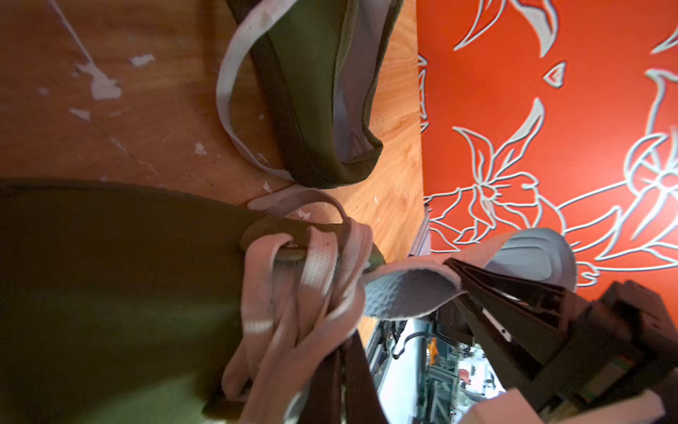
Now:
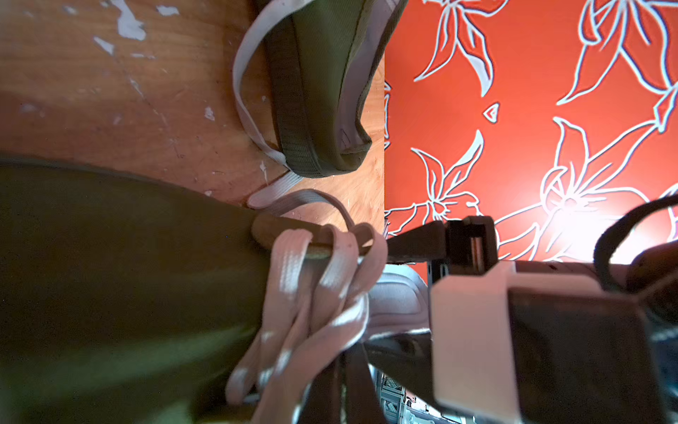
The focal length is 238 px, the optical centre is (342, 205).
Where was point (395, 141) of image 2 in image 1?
[434, 121]
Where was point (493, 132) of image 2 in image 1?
[557, 99]
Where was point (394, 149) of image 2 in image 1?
[433, 131]
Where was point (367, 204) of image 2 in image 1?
[400, 195]
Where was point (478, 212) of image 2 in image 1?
[537, 195]
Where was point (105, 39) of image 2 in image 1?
[80, 108]
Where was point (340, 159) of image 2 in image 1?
[344, 172]
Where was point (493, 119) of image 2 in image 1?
[557, 83]
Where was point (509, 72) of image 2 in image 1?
[579, 20]
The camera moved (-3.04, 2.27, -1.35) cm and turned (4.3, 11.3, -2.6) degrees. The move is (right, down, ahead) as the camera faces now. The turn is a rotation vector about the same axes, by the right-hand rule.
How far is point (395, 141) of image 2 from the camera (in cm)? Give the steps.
In image 1: (434, 121)
Lens distortion: small
Without the rotation = (434, 121) rotated by (-4.3, -11.3, 2.6) degrees = (385, 147)
Disparity in x = 385 - 395 = -10 px
Pixels from centre = 385 - 342 = 43 px
Depth = (focal length * move right - pixels from centre * move ahead) / disparity = (238 * (-3.04) - 43 * (-1.35)) / (-10) = (-723.52 - (-58.05)) / (-10) = -665.47 / (-10) = 66.5 cm
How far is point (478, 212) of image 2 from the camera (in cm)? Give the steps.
In image 1: (537, 195)
Lens distortion: small
Without the rotation = (537, 195) rotated by (-4.3, -11.3, 2.6) degrees = (469, 220)
Disparity in x = 469 - 478 = -9 px, too small to triangulate
Estimated depth ~ 66.0 cm
